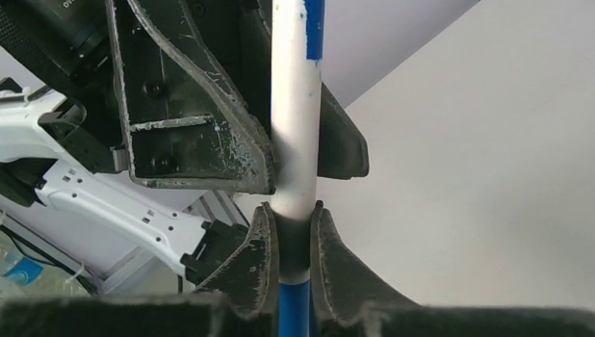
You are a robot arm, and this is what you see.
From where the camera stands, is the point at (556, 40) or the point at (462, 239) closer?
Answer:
The point at (462, 239), by the look of it.
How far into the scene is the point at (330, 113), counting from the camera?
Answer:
0.139 meters, roughly.
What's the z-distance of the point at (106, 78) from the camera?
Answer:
Depth: 0.264 meters.
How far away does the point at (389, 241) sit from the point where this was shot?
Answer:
The point at (389, 241) sits about 0.553 meters away.
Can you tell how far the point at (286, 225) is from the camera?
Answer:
The point at (286, 225) sits about 0.127 meters away.
